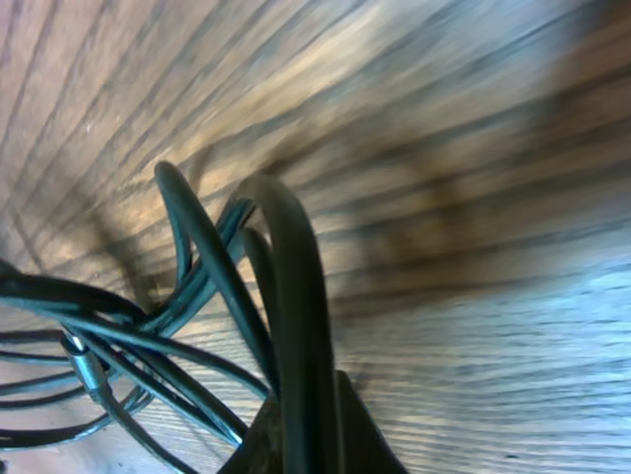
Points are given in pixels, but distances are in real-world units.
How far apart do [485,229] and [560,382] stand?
38 millimetres

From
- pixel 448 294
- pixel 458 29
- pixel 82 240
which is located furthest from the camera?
pixel 82 240

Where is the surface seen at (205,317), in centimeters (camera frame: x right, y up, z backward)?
(-3.4, -2.5, -13.5)

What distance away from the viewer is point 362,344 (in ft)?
0.346

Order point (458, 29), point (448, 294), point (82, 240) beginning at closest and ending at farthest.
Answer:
point (458, 29)
point (448, 294)
point (82, 240)

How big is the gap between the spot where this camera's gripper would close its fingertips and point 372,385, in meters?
0.024

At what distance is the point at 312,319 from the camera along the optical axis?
0.062 meters

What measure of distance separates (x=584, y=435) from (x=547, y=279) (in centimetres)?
4.2

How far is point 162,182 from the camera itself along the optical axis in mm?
95

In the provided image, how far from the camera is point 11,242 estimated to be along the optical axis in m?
0.176

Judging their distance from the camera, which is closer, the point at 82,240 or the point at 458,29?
the point at 458,29

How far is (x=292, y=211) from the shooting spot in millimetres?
71

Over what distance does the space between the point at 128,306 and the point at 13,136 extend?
0.060 metres

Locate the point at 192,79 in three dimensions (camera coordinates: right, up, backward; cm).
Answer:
(-2.4, 3.1, -8.3)

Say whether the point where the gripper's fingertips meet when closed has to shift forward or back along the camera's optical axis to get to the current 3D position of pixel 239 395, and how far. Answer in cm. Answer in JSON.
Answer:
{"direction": "forward", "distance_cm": 6.1}

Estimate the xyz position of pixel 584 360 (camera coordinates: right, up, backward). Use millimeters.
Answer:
(50, -23, -77)

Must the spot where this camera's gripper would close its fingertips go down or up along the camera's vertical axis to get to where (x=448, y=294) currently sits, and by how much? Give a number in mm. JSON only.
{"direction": "up", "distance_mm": 23}

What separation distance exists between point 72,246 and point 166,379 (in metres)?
0.057

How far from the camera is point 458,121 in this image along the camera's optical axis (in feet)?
0.209

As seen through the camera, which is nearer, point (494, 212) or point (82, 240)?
point (494, 212)

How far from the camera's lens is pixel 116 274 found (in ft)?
0.482

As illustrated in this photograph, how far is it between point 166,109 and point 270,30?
3.3cm

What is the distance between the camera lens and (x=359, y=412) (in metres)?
0.073

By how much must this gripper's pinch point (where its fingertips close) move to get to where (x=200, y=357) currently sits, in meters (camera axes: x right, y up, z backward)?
(-0.036, -0.002, -0.033)

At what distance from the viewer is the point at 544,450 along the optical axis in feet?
0.317

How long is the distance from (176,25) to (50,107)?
0.054 m
